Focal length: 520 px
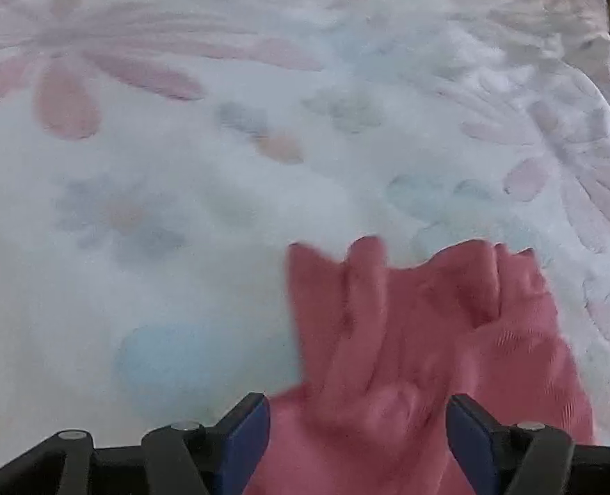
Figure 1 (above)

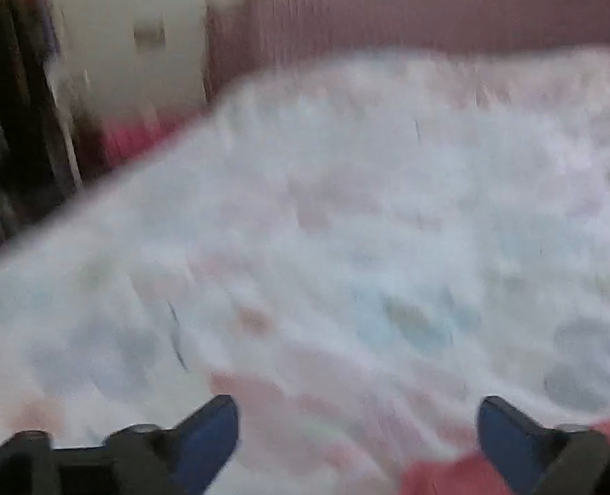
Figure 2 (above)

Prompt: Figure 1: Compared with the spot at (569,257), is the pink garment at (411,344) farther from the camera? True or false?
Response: False

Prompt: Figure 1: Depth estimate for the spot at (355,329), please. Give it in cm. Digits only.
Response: 29.4

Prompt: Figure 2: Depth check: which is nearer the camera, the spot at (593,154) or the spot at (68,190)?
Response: spot at (593,154)

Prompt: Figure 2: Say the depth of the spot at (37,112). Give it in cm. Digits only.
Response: 207.1

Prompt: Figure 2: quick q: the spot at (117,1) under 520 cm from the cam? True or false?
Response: True

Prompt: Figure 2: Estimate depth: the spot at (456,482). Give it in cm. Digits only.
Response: 31.2

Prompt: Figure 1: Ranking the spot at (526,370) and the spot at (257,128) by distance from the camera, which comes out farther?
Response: spot at (257,128)

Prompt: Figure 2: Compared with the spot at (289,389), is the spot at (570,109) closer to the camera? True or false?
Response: False

